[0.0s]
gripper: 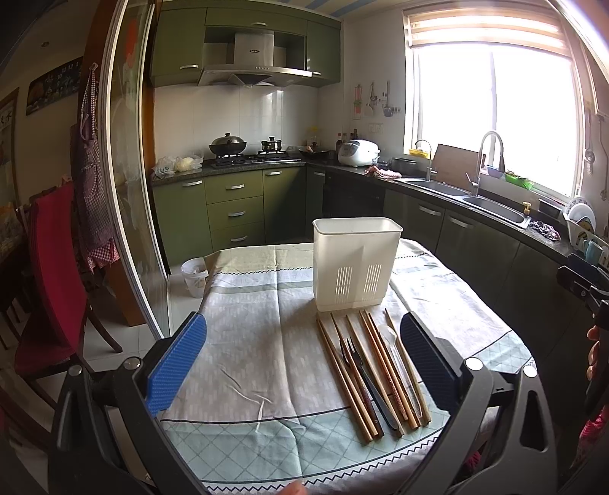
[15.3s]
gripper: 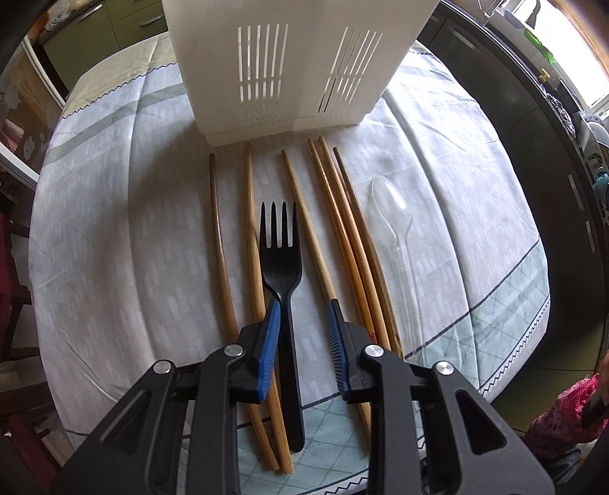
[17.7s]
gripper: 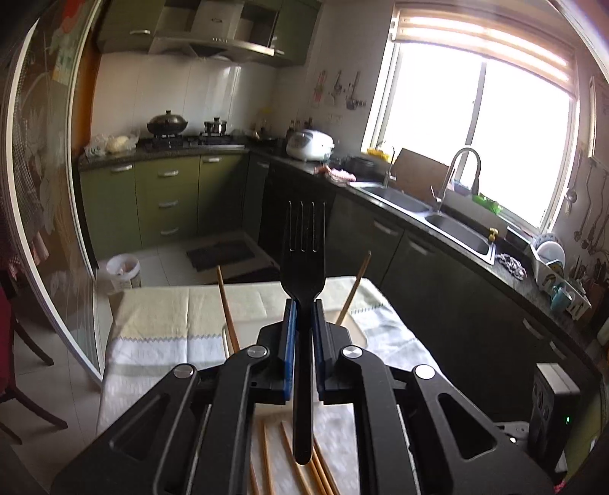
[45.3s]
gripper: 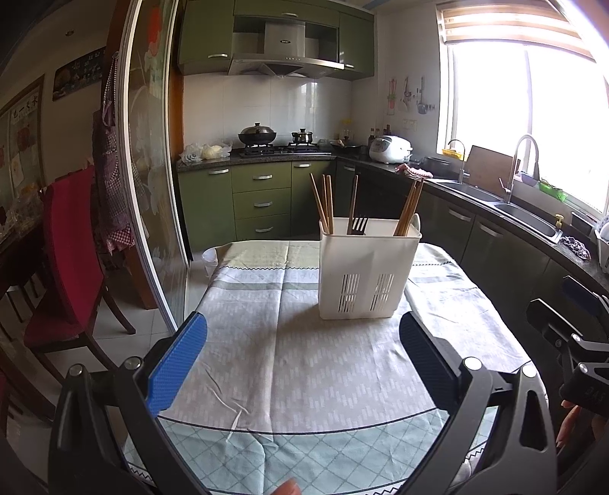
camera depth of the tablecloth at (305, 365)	297 mm
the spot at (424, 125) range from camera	1497 mm
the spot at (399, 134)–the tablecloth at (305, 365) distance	2049 mm
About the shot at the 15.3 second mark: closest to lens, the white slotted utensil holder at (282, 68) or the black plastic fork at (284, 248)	the white slotted utensil holder
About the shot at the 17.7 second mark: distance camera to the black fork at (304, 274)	129 mm
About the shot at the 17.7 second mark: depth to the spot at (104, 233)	1179 mm
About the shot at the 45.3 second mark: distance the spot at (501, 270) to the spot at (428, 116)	1351 mm
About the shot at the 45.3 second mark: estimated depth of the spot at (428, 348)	79 mm
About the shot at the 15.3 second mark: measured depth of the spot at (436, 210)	172 mm
